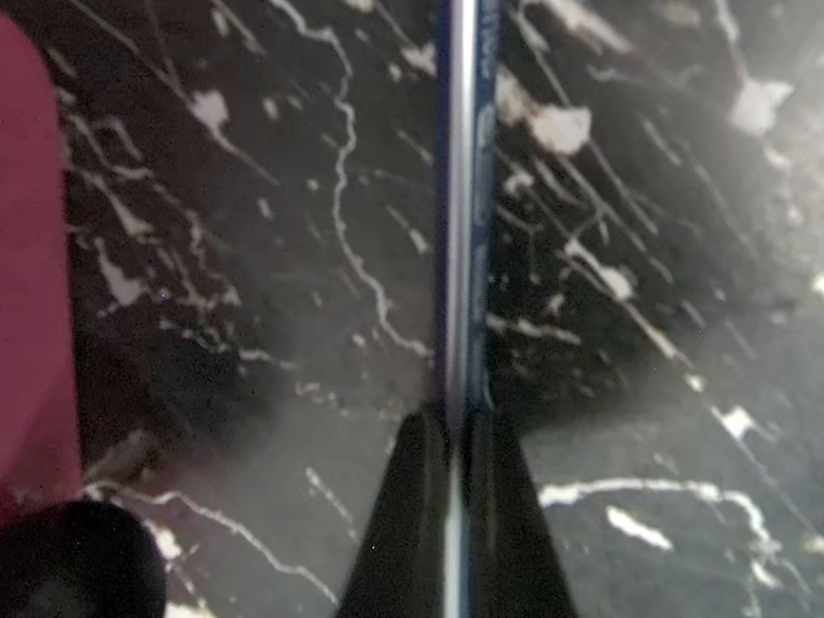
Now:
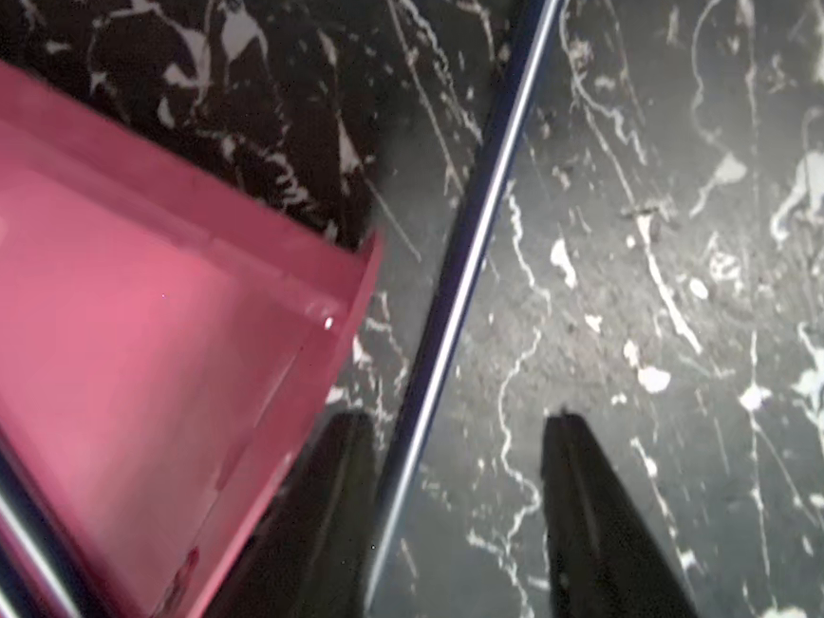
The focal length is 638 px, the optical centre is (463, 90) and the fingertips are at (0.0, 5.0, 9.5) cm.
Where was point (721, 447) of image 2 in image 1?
[728, 215]
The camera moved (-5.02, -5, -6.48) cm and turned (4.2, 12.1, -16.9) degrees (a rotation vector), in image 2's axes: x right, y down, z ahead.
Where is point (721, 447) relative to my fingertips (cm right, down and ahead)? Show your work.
In image 1: (728, 215)
Lens distortion: small
Without the rotation = (728, 215) rotated by (-4.2, -12.1, 16.9) degrees = (535, 306)
Disparity in x = 535 − 721 = -186 px
Pixels from centre = 535 − 463 = 72 px
Depth = (focal length × move right − pixels from centre × move ahead) / disparity = (638 × (-5.02) − 72 × (-6.48)) / (-186) = (-3202.76 − (-466.56)) / (-186) = -2736.2 / (-186) = 14.7 cm
Right of the camera ≈ 6.0 cm
Down from the camera ≈ 7.7 cm
From the fingertips = (right, down, depth) − fingertips = (6.0, 7.7, 14.7) − (0.0, 5.0, 9.5) = (6.0, 2.7, 5.2) cm
Between the fingers? no
